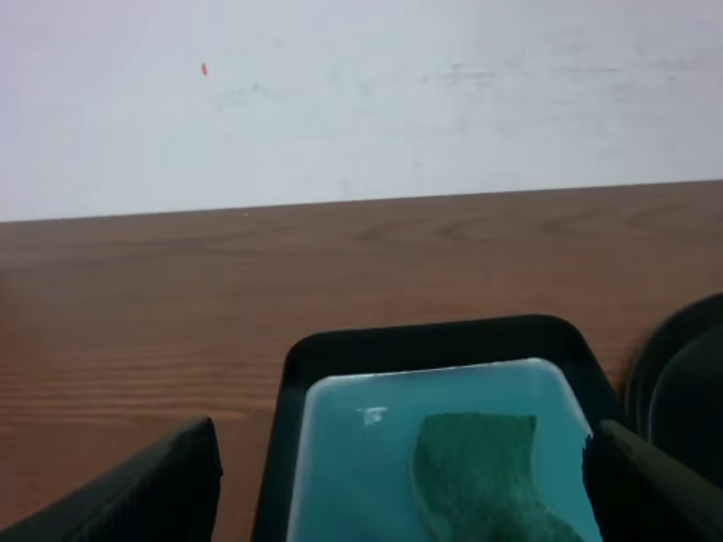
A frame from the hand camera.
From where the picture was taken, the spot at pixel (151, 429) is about 0.327 m away.
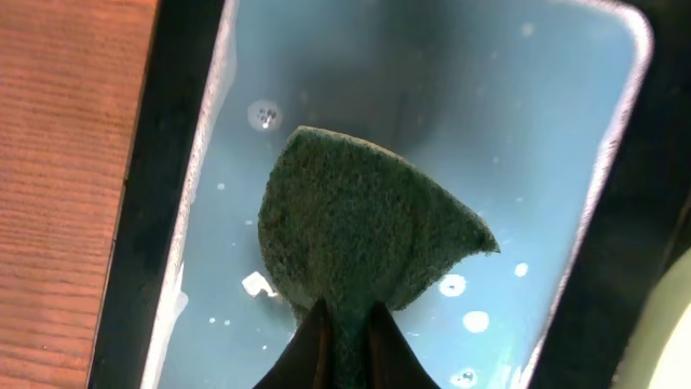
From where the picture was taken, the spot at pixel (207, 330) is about 0.160 m away.
